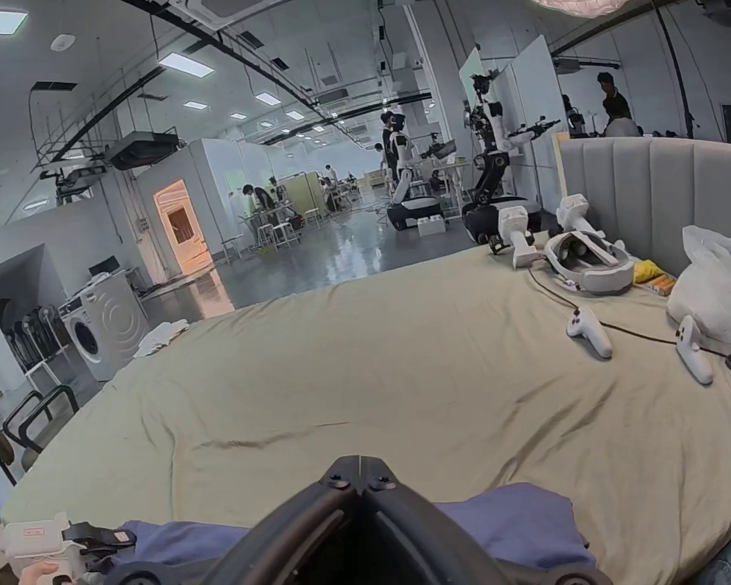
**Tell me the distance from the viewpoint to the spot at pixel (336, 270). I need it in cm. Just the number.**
338.3

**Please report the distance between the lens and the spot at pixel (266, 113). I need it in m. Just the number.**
6.829

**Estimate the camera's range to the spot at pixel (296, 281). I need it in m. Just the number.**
3.457

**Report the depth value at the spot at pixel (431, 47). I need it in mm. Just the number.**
4761

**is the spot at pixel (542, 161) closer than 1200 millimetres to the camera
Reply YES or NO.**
NO.

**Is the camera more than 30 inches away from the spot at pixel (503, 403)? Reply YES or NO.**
NO.

